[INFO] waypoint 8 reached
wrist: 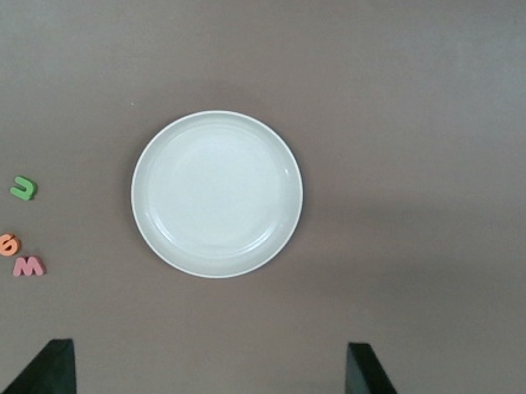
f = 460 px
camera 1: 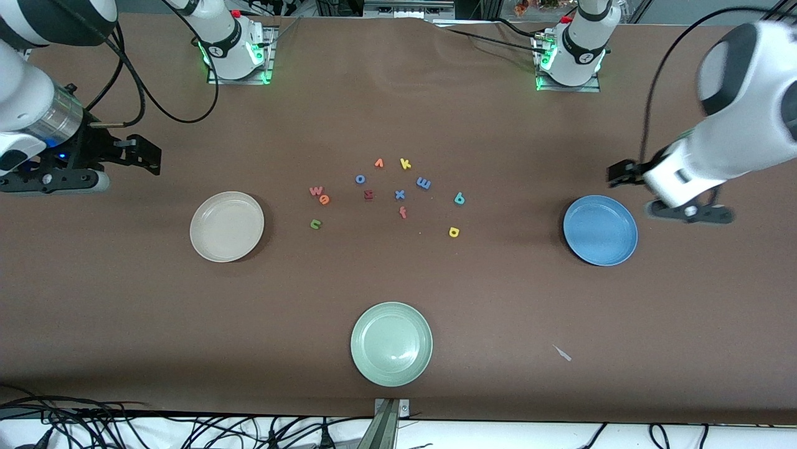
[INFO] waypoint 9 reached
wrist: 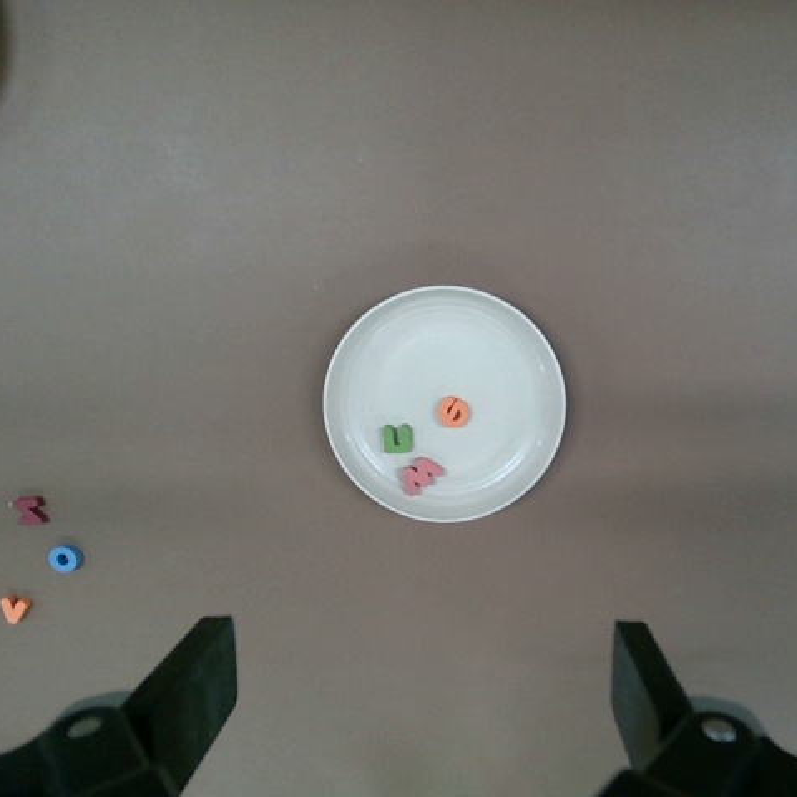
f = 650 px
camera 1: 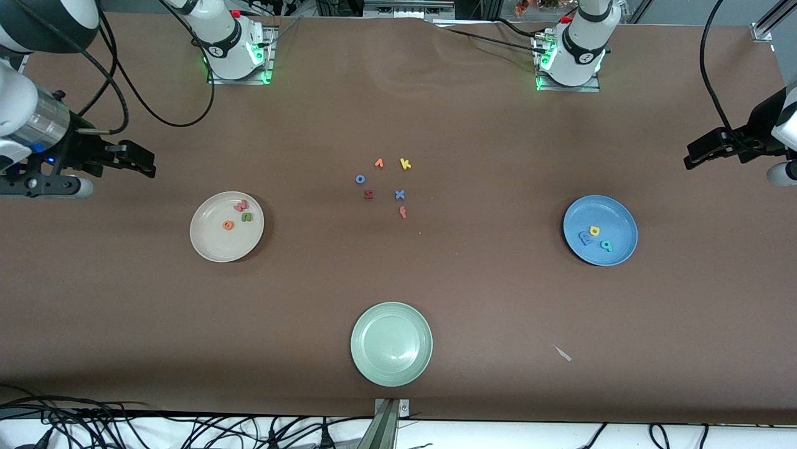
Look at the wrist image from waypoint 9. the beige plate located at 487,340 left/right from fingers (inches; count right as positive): +1.0
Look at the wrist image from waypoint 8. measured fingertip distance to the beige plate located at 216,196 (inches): 15.5
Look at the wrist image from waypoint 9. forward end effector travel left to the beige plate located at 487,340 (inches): 14.9
